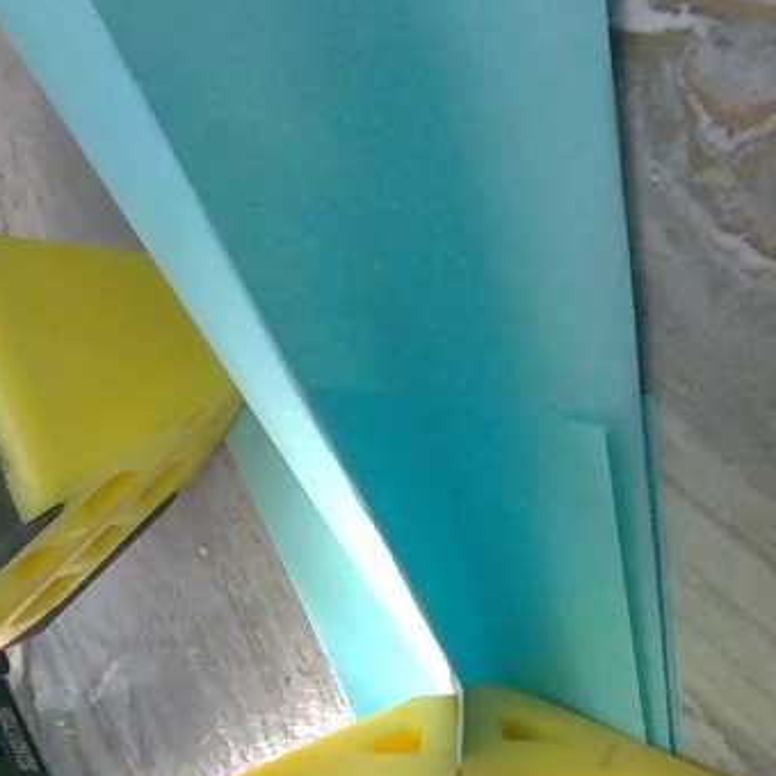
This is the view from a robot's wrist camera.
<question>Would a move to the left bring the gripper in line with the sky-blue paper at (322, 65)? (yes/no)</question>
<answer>Yes</answer>
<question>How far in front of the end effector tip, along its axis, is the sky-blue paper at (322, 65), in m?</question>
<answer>~0.019 m</answer>
